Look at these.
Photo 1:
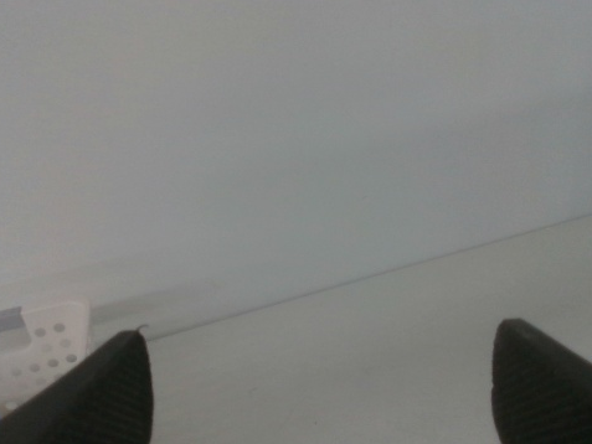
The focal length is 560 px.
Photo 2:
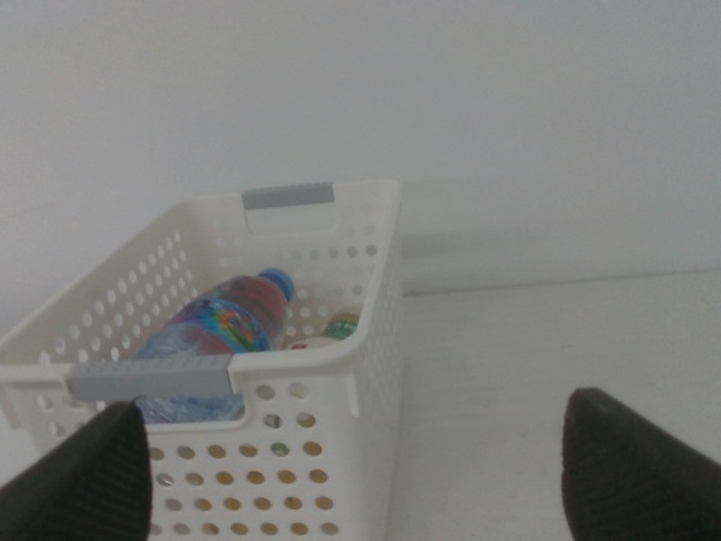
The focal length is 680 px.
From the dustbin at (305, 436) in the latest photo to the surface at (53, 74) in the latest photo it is 45 centimeters.
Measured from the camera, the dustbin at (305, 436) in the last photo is 29 centimeters away.
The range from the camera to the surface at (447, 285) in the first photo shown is 65 centimeters.
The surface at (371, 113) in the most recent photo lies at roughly 59 centimeters from the camera.
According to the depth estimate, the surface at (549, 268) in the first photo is 65 centimeters from the camera.
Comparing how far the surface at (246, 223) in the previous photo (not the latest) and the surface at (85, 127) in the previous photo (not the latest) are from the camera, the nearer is the surface at (85, 127) in the previous photo (not the latest).
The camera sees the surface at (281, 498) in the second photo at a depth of 31 centimeters.
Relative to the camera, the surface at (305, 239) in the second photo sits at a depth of 52 centimeters.
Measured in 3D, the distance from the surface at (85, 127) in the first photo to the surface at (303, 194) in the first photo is 23 centimeters.
